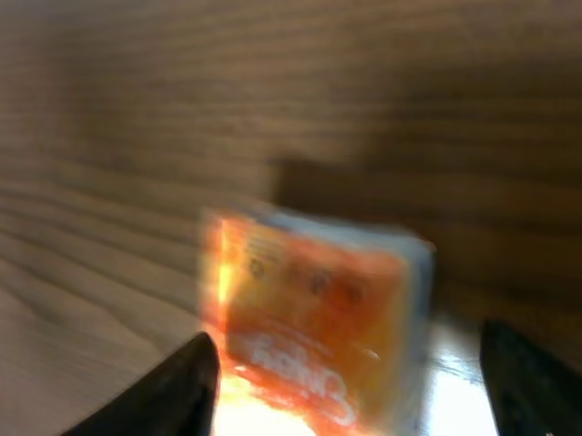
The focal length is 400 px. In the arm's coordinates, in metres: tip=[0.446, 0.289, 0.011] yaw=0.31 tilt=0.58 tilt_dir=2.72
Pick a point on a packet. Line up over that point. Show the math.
Packet: pixel (319, 316)
Where the gripper would land: (337, 360)
Error right in the picture ≈ 0.000 m
Error up in the picture ≈ 0.013 m
Picture right, in the arm's axes = (cos(yaw), sin(yaw)) = (cos(0.31), sin(0.31)) = (0.952, 0.305)
Picture up, in the arm's axes = (-sin(yaw), cos(yaw)) = (-0.305, 0.952)
Move = error right · picture right + error up · picture up = 0.000 · (0.952, 0.305) + 0.013 · (-0.305, 0.952) = (-0.004, 0.012) m
New position = tip + move = (0.446, 0.289) + (-0.004, 0.012) = (0.442, 0.301) m
Distance to move = √((-0.004)² + 0.012²) = 0.013 m
Lined up already (within 0.02 m)? 0.013 < 0.02, so yes
